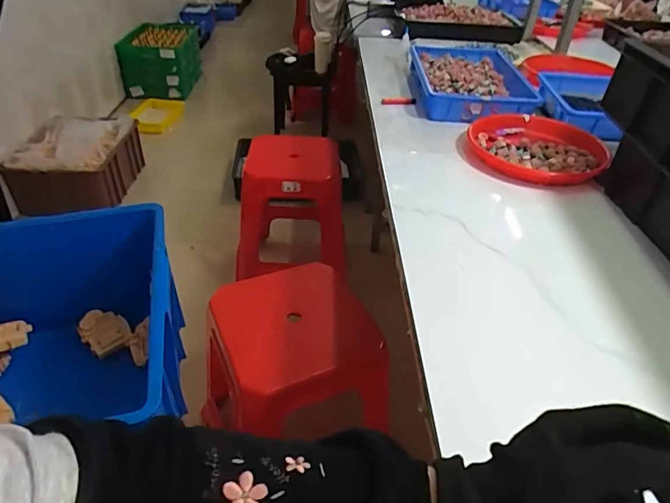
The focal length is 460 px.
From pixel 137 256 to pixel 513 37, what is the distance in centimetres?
149.4

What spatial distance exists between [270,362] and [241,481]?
64.6cm

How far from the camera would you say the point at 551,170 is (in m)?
0.85

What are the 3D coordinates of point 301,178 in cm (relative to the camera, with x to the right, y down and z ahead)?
(-10.7, -23.0, 144.2)

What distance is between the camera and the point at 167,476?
26.5 centimetres

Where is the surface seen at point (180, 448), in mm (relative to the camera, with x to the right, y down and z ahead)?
(-94, 119, 278)

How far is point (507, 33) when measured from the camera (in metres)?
1.62

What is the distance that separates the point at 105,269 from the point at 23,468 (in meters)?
0.65

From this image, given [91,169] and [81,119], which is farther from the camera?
[81,119]

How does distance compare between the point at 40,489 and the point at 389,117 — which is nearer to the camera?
the point at 40,489

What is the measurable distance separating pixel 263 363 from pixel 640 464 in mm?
736

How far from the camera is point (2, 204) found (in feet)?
5.00

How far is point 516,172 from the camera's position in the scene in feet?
2.79

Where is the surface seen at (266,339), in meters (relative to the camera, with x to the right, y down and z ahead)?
(-0.140, 0.179, 0.932)

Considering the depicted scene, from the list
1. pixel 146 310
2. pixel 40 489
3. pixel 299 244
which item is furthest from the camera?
pixel 299 244

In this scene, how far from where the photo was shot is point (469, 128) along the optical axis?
0.97m

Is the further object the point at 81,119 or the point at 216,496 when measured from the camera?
the point at 81,119

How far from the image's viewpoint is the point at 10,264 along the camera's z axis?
75.8 cm

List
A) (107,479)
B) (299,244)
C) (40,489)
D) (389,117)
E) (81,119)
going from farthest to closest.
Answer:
(81,119) → (299,244) → (389,117) → (107,479) → (40,489)

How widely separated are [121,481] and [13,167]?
2223 millimetres

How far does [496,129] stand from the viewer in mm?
970

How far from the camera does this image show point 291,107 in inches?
111.85

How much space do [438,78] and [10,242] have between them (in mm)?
978
